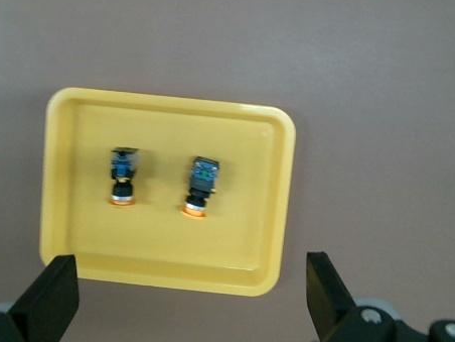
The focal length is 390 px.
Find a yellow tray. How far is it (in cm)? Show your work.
Location: (145, 242)
Endpoints: (43, 179), (287, 203)
Apparent span = sqrt((287 - 43)^2 + (203 - 179)^2) = 245 px
Actual span ≈ 33.3 cm
Depth = focal length * actual span / apparent span = 390 * 33.3 / 245 = 53.0 cm
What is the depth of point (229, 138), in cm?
54.4
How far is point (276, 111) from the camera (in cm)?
51.1
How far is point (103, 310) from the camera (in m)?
0.574
